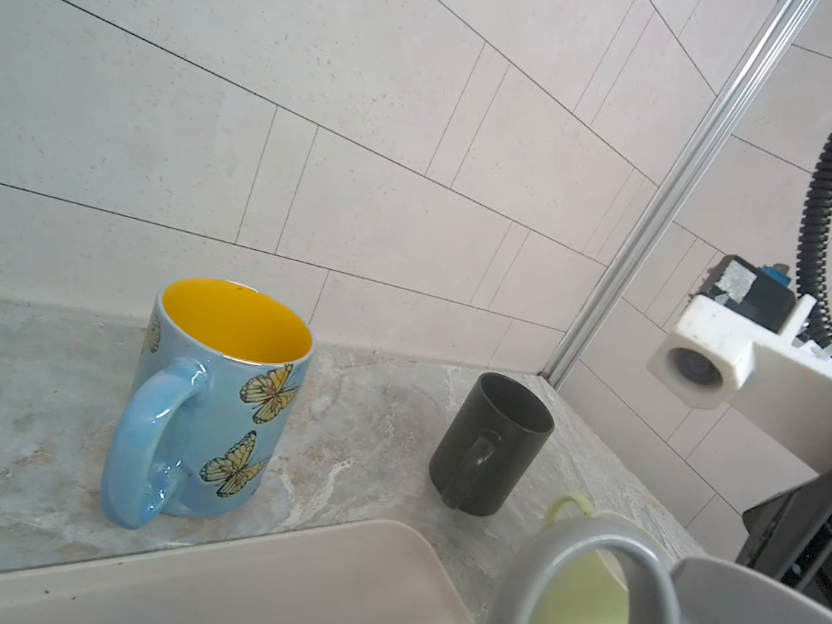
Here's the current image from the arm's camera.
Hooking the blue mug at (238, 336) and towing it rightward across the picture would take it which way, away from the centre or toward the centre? toward the centre
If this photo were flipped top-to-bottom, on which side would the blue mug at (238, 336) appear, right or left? left
